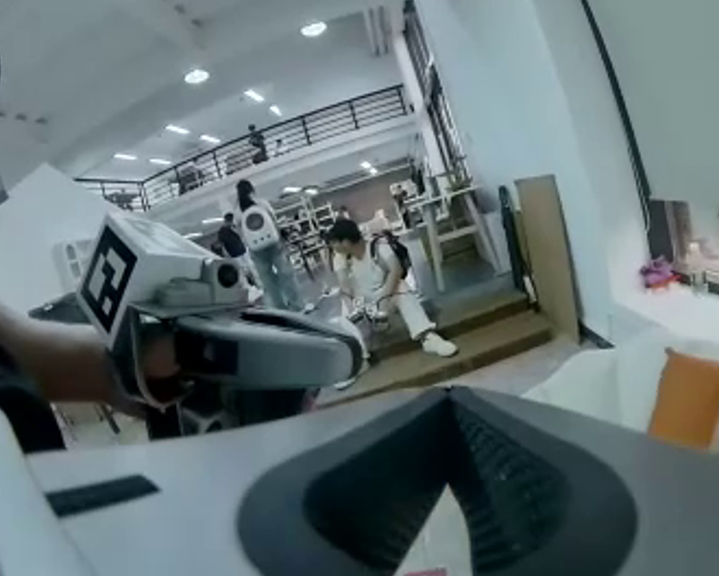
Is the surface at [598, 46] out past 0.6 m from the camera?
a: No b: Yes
b

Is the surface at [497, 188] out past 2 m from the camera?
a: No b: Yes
b

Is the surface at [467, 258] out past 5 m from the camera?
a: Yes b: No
b

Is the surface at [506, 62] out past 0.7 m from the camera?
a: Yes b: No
a

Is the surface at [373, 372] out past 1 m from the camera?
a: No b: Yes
b

